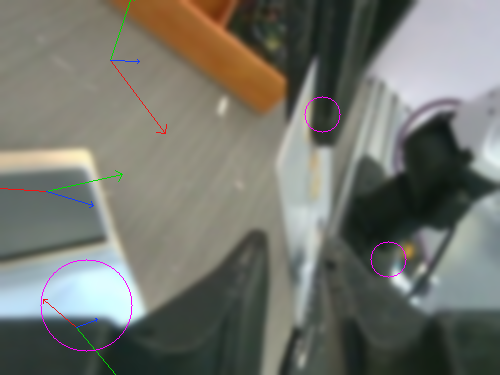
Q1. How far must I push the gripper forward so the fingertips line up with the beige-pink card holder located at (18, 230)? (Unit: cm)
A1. 7.5 centimeters

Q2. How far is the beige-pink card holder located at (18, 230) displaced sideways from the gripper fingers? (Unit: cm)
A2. 16.0 centimeters to the left

